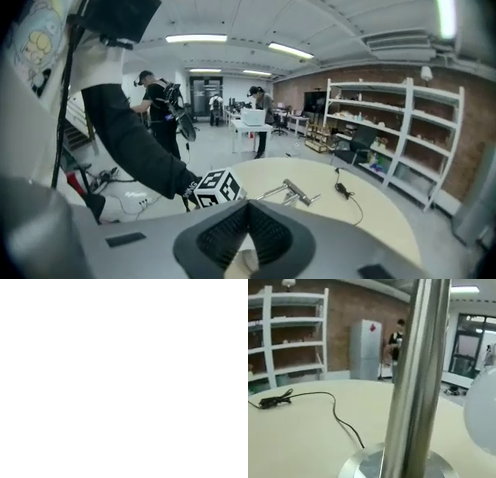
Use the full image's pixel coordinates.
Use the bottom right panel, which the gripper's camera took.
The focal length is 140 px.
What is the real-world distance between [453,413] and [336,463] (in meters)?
0.356

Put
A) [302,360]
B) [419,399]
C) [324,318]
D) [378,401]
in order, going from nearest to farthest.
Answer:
[419,399], [378,401], [324,318], [302,360]

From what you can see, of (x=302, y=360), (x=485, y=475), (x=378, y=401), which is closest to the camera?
(x=485, y=475)

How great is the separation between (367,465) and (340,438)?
0.375ft

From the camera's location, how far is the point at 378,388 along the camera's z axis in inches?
23.38

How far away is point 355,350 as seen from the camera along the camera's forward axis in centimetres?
340.5

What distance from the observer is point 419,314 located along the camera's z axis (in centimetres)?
10.0

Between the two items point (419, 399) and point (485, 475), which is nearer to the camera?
point (419, 399)

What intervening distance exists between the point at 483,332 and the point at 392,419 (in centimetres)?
528.0

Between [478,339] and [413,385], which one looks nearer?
[413,385]

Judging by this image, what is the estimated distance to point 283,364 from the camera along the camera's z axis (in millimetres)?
2809

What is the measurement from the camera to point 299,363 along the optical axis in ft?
9.895

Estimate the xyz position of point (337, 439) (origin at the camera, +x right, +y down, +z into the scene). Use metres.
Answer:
(-0.067, 0.107, 0.240)

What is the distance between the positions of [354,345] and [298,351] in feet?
3.987

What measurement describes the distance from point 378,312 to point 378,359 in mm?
1400

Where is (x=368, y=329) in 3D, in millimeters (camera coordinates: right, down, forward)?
(-88, -1081, 3219)

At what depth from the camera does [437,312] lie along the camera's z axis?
96 millimetres

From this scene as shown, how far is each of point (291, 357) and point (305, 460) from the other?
125.36 inches

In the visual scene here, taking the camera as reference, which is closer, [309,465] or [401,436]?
[401,436]

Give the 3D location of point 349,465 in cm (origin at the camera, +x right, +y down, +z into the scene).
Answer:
(-3.1, 10.1, 14.4)

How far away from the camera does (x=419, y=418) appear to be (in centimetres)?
9.3

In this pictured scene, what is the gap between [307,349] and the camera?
3.082 m

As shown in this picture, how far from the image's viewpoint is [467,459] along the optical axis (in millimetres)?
169
